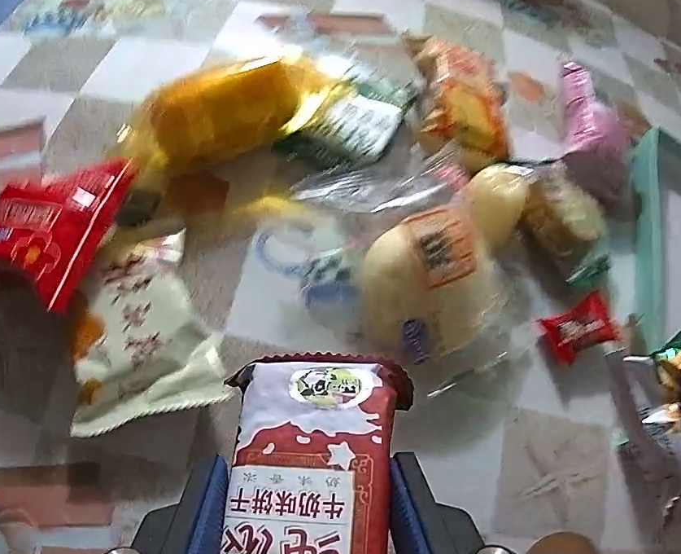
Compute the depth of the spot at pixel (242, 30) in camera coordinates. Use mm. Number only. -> 306
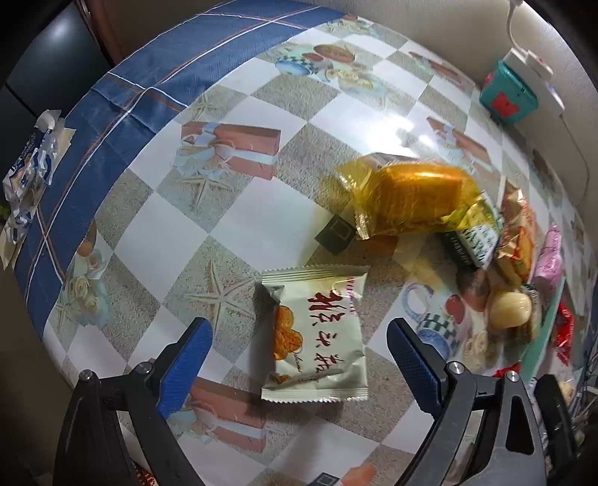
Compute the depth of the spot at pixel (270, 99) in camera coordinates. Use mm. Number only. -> 174
